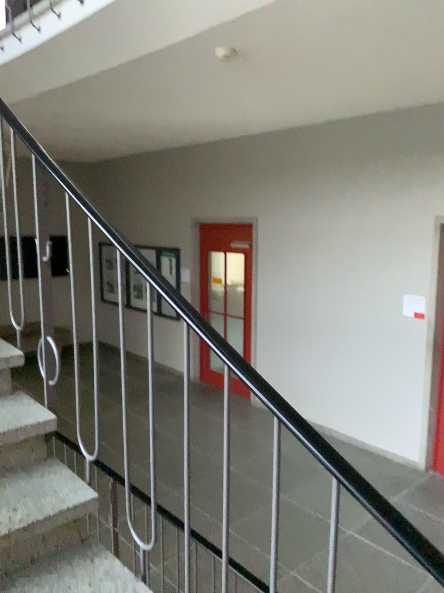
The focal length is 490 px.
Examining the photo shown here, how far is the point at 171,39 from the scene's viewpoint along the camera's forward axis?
2.80m

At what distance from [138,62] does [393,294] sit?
3162mm

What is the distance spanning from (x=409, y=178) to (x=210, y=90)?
2.10m

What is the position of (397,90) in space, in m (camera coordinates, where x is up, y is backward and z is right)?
(1.56, -3.86, 1.38)

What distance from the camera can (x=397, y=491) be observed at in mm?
4703

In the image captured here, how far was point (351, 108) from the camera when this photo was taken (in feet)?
15.1

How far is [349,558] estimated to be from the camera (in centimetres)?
352

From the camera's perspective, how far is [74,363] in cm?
171

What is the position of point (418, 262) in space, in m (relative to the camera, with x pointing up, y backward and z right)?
(0.26, -4.62, 1.85)

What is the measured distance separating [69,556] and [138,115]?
13.3ft

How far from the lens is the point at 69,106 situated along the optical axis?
14.1ft

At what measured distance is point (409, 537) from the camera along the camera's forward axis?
2.73 feet

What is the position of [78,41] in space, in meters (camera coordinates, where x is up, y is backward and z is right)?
(1.58, -3.15, -0.91)

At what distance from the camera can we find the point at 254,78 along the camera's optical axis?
3.51m

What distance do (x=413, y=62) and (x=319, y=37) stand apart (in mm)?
800

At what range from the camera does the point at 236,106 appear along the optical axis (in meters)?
4.39

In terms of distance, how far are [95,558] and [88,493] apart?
0.61 ft

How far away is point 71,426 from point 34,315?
0.48 metres
